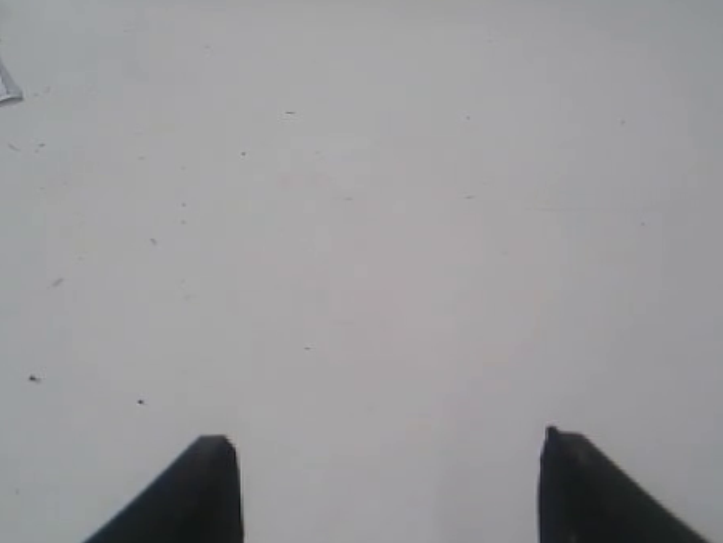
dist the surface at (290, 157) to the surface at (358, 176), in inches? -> 1.2 in
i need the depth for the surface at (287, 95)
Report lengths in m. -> 0.372 m
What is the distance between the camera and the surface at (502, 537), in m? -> 0.220 m
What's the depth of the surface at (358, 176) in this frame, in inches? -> 13.0 in
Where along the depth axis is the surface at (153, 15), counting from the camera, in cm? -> 42.0 cm
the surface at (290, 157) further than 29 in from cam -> no
